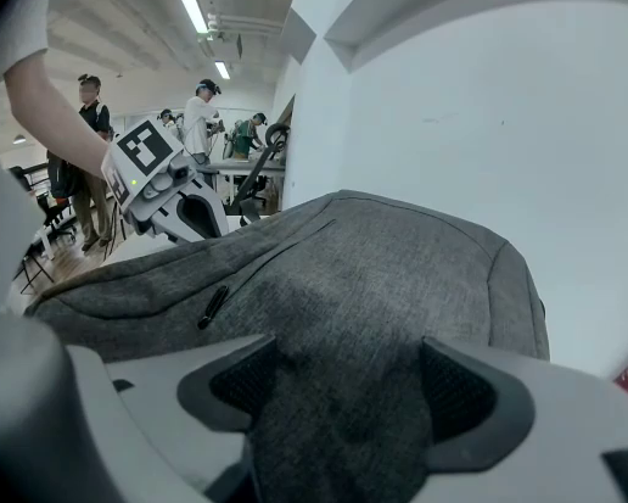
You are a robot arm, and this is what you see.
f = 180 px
farther from camera (the spot at pixel (500, 295) vs the spot at pixel (284, 117)): the spot at pixel (284, 117)
farther from camera (the spot at pixel (270, 79) vs the spot at pixel (452, 173)): the spot at pixel (270, 79)
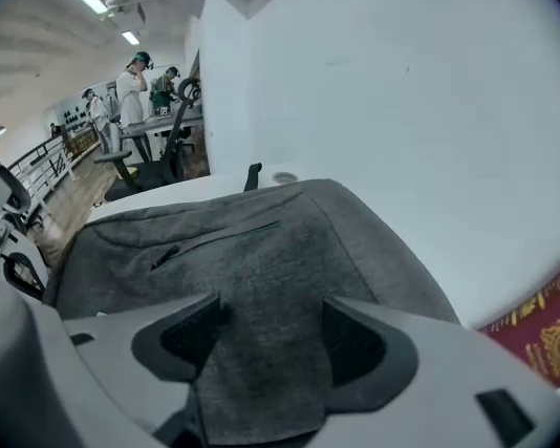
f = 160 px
farther from camera (the spot at pixel (235, 86) vs the spot at pixel (335, 103)): the spot at pixel (235, 86)
farther from camera (the spot at pixel (159, 179) vs the spot at pixel (136, 260)): the spot at pixel (159, 179)
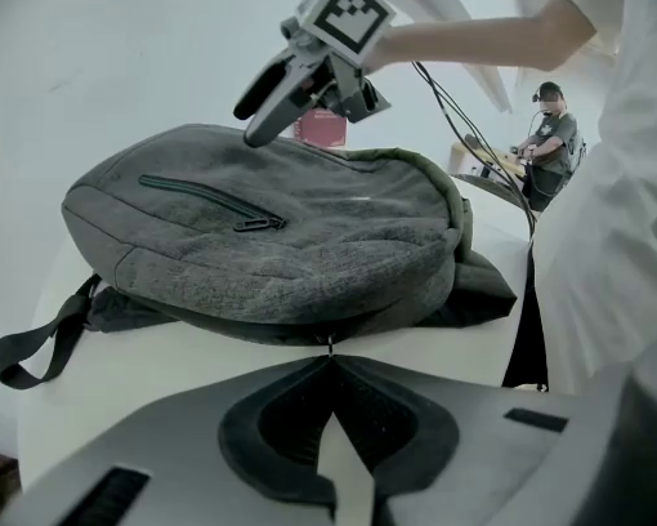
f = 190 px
farther from camera (the spot at pixel (179, 295) vs the spot at pixel (177, 194)): the spot at pixel (177, 194)
farther from camera (the spot at pixel (253, 389) vs the spot at pixel (504, 335)): the spot at pixel (504, 335)
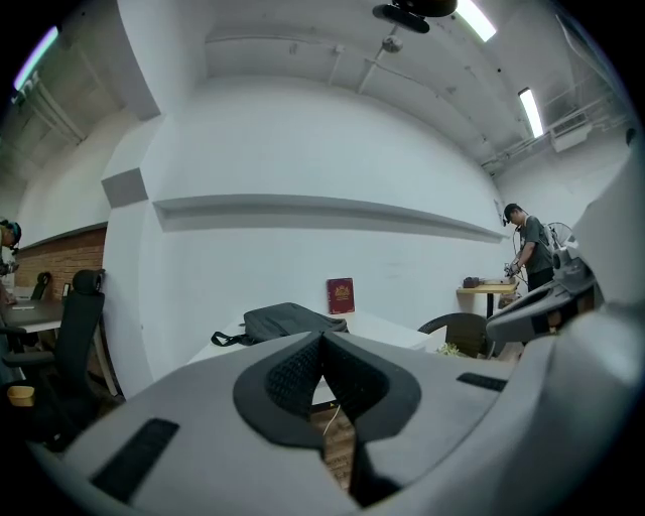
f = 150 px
farther from camera (the spot at pixel (316, 147) vs the spot at pixel (433, 236)): the spot at pixel (433, 236)
farther from camera (the spot at pixel (428, 218) vs the spot at pixel (288, 260)): the spot at pixel (428, 218)
